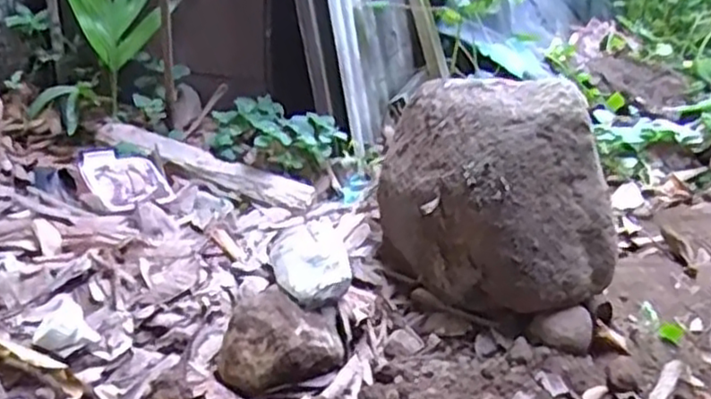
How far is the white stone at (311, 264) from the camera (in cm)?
95.0
